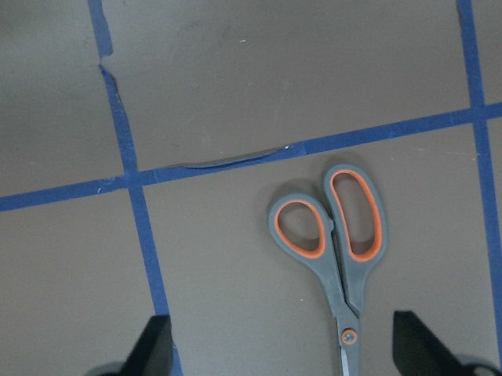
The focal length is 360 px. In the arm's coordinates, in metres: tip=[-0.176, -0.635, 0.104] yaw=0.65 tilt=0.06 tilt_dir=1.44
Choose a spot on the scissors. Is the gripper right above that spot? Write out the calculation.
Scissors: pixel (343, 293)
Going straight down, the gripper lands at: (265, 262)
Offset right in the image ~ 0.054 m
Offset up in the image ~ -0.022 m
Image right, in the arm's axes = (cos(yaw), sin(yaw)) = (cos(0.65), sin(0.65)) = (0.796, 0.605)
Image up, in the arm's axes = (-sin(yaw), cos(yaw)) = (-0.605, 0.796)
Move = offset right * image right + offset up * image up = 0.054 * (0.796, 0.605) + (-0.022) * (-0.605, 0.796) = (0.056, 0.015) m
Target = tip + move = (-0.176, -0.635) + (0.056, 0.015) = (-0.120, -0.620) m
Distance to move = sqrt(0.056**2 + 0.015**2) = 0.058 m
Lined up (within 0.02 m)? 0.058 >= 0.02, so no
